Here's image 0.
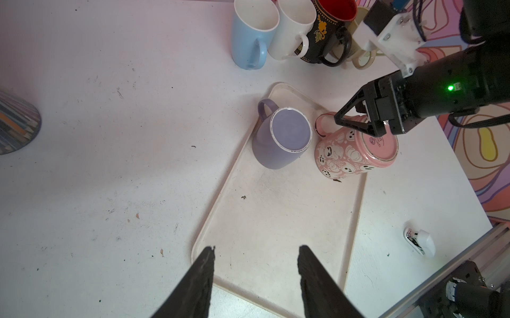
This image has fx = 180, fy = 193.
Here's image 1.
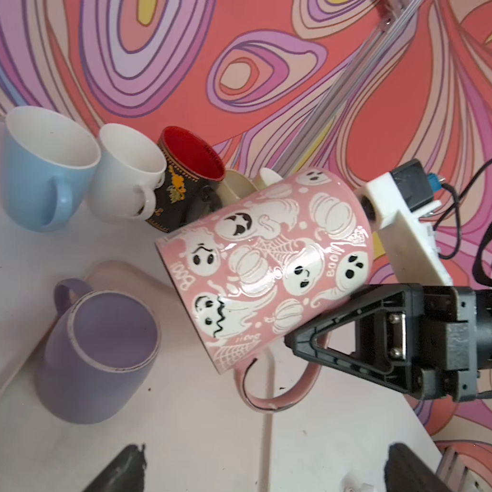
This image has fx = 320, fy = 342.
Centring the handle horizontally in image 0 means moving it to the left.
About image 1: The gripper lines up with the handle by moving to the left.
